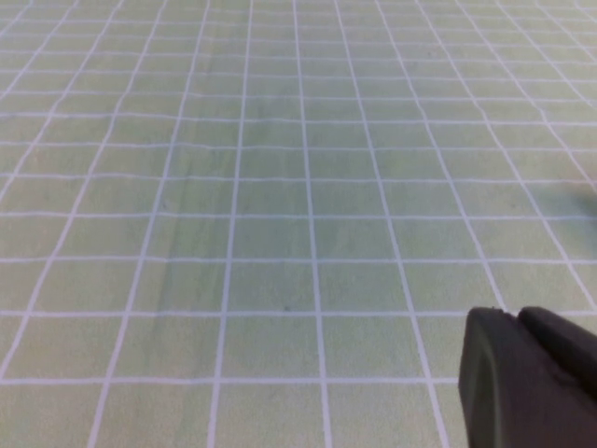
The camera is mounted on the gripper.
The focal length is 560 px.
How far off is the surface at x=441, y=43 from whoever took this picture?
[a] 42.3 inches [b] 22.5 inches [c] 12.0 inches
[b]
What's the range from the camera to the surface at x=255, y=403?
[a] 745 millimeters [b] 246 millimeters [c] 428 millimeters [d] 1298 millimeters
[b]
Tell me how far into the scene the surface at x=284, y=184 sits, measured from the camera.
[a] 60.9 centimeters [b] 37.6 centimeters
[b]
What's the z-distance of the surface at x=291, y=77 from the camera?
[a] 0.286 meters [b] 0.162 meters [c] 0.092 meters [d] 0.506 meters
[d]
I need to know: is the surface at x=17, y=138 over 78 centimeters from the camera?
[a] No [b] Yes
[a]
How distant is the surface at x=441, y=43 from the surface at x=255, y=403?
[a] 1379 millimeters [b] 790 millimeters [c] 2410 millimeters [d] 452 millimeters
[d]
